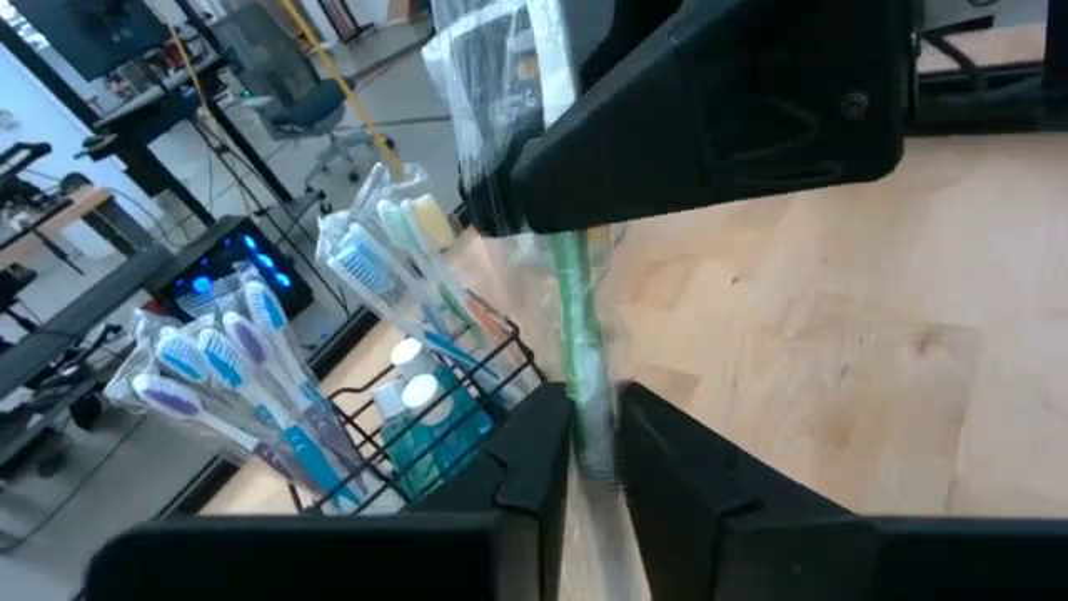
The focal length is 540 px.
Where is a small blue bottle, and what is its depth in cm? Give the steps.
Location: (421, 476)
Opposite edges: (388, 446), (428, 430)
Span in pixels = sqrt((428 - 388)**2 + (446 - 430)**2) = 43 px
Real span ~ 2.5 cm
Depth = focal length * real span / span in pixels = 540 * 2.5 / 43 = 31.4 cm
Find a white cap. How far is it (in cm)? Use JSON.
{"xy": [421, 391], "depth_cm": 30.3}
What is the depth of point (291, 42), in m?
3.364
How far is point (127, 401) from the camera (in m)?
0.241
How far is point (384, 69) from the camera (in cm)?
508.8
